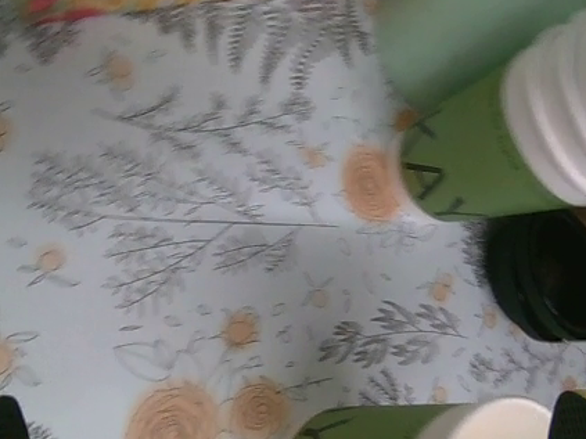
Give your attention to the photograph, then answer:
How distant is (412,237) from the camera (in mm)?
327

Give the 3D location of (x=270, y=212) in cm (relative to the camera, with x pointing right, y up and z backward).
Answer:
(-1.1, 0.4, -27.6)

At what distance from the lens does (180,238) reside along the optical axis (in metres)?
0.247

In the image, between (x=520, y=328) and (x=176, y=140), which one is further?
(x=520, y=328)

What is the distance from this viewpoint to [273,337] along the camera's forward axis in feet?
0.862

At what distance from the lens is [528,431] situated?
19.6 cm

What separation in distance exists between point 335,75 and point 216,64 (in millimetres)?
78

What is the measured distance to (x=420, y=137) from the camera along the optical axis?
29.7 cm

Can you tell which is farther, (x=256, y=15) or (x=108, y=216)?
(x=256, y=15)

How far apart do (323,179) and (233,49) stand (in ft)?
0.278

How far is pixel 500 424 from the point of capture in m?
0.190

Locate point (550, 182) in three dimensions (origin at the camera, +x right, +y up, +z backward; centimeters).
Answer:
(11.5, 1.7, -24.3)

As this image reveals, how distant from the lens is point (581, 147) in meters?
0.222

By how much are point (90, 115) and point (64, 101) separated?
1.2cm

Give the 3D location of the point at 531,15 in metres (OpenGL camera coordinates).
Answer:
(0.119, 0.102, -0.271)

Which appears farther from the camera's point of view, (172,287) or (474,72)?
(474,72)

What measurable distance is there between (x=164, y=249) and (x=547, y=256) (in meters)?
0.259

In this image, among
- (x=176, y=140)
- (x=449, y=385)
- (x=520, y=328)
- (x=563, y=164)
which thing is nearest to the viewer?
(x=563, y=164)

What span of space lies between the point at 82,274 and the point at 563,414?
0.185 m

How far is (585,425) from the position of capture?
3.36 inches

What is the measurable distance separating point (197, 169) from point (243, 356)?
9.1cm

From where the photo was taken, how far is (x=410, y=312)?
31.5 centimetres

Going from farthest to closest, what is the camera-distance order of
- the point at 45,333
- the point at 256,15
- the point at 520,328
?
the point at 520,328
the point at 256,15
the point at 45,333
